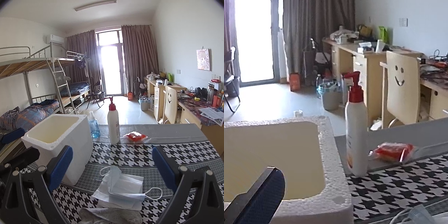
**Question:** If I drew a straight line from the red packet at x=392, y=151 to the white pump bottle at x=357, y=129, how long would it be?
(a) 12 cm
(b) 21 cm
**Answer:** a

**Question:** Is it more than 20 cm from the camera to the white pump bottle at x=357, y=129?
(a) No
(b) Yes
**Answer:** b

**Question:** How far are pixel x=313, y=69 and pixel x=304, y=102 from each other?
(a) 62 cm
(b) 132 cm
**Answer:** a

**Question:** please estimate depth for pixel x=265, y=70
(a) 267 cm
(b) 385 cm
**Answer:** b

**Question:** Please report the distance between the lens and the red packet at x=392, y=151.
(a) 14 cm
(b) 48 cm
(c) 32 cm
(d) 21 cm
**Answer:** b

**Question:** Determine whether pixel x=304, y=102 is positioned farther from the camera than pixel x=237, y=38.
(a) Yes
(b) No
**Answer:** b

